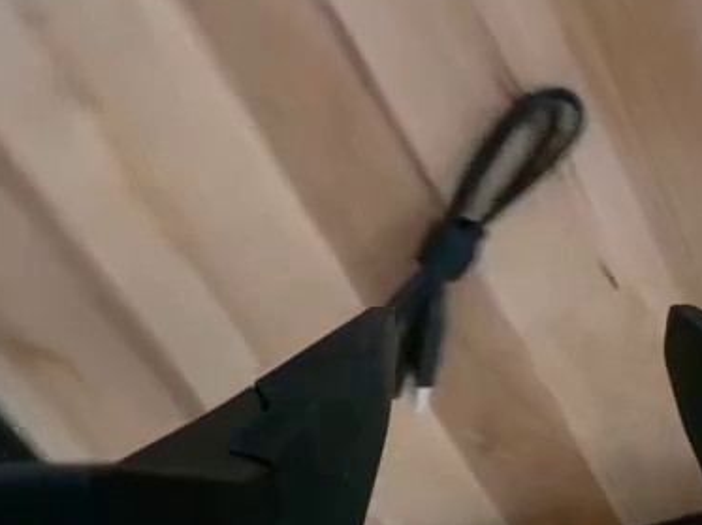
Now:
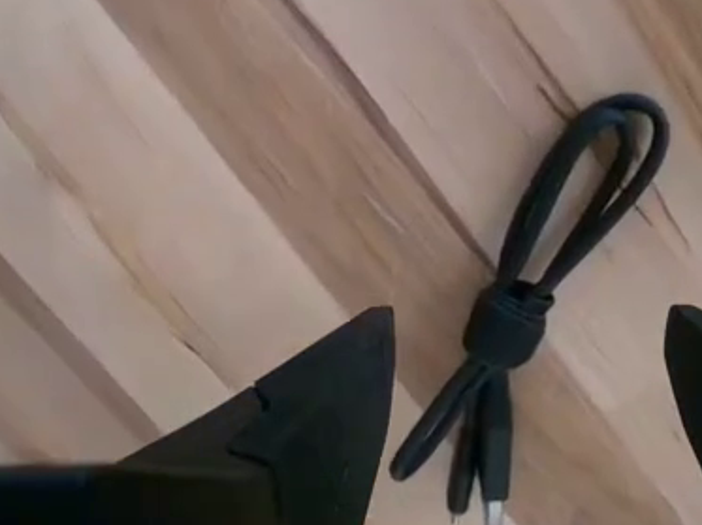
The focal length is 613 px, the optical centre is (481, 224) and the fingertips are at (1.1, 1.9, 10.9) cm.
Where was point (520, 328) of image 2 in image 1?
[460, 252]
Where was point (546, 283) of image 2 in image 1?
[485, 221]
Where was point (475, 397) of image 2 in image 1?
[419, 303]
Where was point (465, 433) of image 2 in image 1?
[408, 332]
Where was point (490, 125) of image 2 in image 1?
[453, 96]
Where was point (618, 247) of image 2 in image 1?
[541, 200]
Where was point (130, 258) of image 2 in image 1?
[137, 169]
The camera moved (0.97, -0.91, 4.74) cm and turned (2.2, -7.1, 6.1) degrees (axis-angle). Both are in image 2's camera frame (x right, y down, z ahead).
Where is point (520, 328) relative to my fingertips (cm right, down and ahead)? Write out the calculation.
Same point in image 1: (460, 252)
Lens distortion: small
Corrected for the turn = (460, 252) rotated by (-2.2, 7.1, -6.1) degrees = (540, 274)
Shift in y = 274 - 328 = -54 px
Pixels from centre = 274 - 224 = 50 px
Depth = (focal length * move down - pixels from centre * move ahead) / shift = (613 * (-0.91) - 50 * 4.74) / (-54) = (-557.83 - 237) / (-54) = -794.83 / (-54) = 14.7 cm
Right of the camera = (x - centre x) * depth / focal length = (520 - 481) * 14.7 / 613 = 0.9 cm
Down from the camera = (y - centre y) * depth / focal length = (328 - 224) * 14.7 / 613 = 2.5 cm
From the fingertips = (right, down, depth) - fingertips = (0.9, 2.5, 14.7) - (1.1, 1.9, 10.9) = (-0.2, 0.6, 3.8) cm
Would closing now pinch that exact spot? no
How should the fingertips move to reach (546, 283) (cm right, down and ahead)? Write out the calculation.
Same point in image 1: (485, 221)
Lens distortion: small
Corrected for the turn = (485, 221) rotated by (-2.2, 7.1, -6.1) degrees = (562, 240)
Shift in y = 240 - 283 = -43 px
Pixels from centre = 240 - 224 = 16 px
Depth = (focal length * move down - pixels from centre * move ahead) / shift = (613 * (-0.91) - 16 * 4.74) / (-43) = (-557.83 - 75.84) / (-43) = -633.67 / (-43) = 14.7 cm
Right of the camera = (x - centre x) * depth / focal length = (546 - 481) * 14.7 / 613 = 1.6 cm
Down from the camera = (y - centre y) * depth / focal length = (283 - 224) * 14.7 / 613 = 1.4 cm
From the fingertips = (right, down, depth) - fingertips = (1.6, 1.4, 14.7) - (1.1, 1.9, 10.9) = (0.5, -0.5, 3.8) cm
Would closing now pinch that exact spot? no
